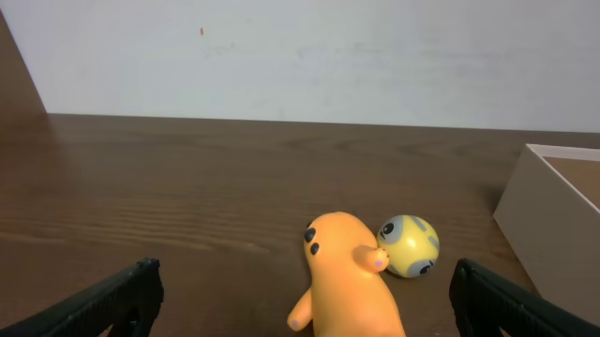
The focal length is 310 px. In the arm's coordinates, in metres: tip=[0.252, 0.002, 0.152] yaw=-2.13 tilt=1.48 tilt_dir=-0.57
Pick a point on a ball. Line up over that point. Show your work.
Ball: at (407, 235)
Where the gripper would land: below the image
Offset right in the image ≈ 0.099 m
Offset up in the image ≈ 0.138 m
Image right, in the arm's axes = (cos(yaw), sin(yaw)) = (cos(-2.13), sin(-2.13)) = (-0.531, -0.848)
Image up, in the arm's axes = (-sin(yaw), cos(yaw)) = (0.848, -0.531)
Move = offset right · image right + offset up · image up = 0.099 · (-0.531, -0.848) + 0.138 · (0.848, -0.531) = (0.064, -0.157) m
Goal = tip + move = (0.252, 0.002) + (0.064, -0.157) = (0.316, -0.155) m
Length of the move = √(0.064² + (-0.157)²) = 0.170 m
Lined up before moving (within 0.02 m)? 0.170 ≥ 0.02, so no
